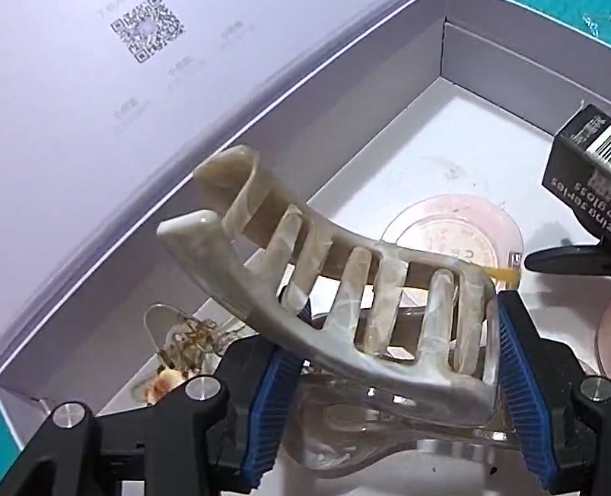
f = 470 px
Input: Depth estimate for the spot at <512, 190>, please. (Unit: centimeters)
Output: 17.0 centimeters
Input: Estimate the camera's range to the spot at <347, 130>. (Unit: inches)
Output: 6.8 inches
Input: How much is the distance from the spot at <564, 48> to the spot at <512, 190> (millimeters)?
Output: 60 millimeters
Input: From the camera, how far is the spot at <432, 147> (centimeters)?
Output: 18.5 centimeters
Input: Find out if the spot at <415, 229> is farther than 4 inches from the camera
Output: yes
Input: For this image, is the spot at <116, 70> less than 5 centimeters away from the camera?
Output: no
